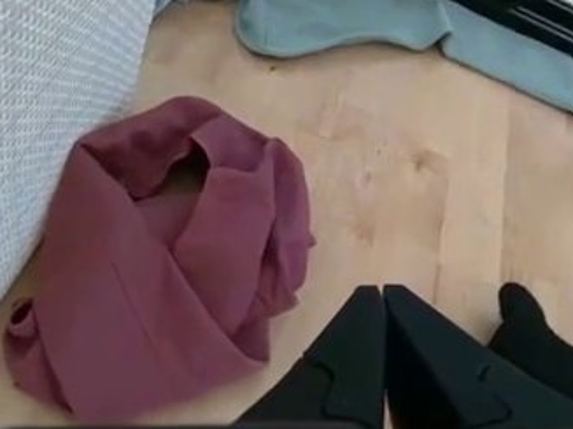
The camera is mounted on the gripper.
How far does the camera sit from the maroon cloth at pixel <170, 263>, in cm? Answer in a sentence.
That's 28.0 cm.
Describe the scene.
A crumpled maroon cloth lies on a light wooden surface, with white textured fabric at the left edge. A grayish-teal item, which looks like fabric, runs along the top right. Black gripper parts show at the bottom.
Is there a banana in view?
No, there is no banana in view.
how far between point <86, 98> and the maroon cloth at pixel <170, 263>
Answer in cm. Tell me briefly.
Around 8.7 cm.
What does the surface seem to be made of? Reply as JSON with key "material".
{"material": "wood"}
